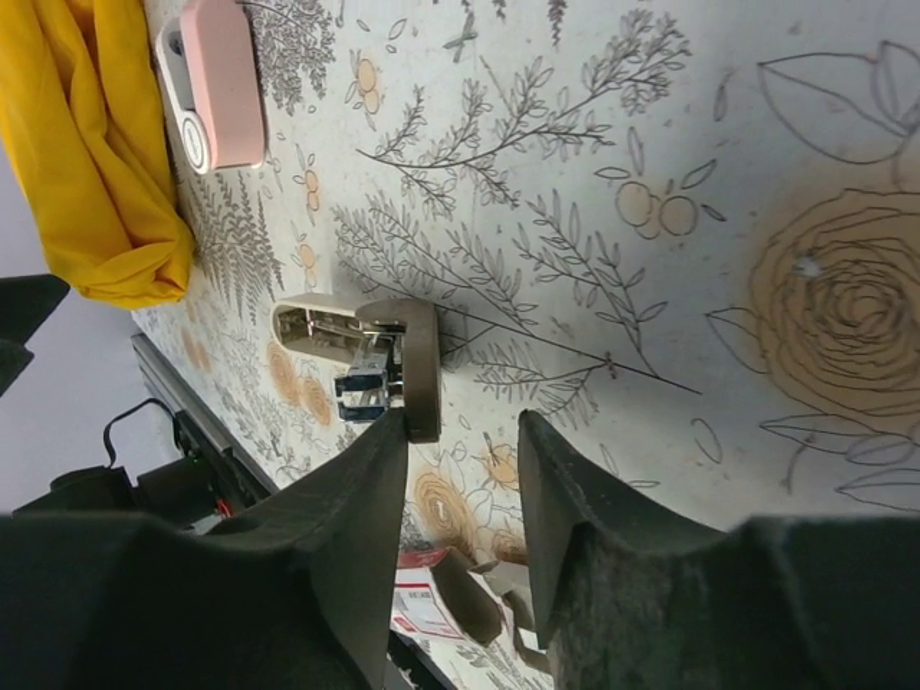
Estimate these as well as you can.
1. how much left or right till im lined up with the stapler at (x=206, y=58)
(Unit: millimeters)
The side offset from the fingertips to the stapler at (x=206, y=58) works out to 101 mm to the left.
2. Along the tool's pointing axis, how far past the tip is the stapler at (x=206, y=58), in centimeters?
Counting only the direction the gripper points, the stapler at (x=206, y=58) is ahead of the jaw tips by 14.5 cm.
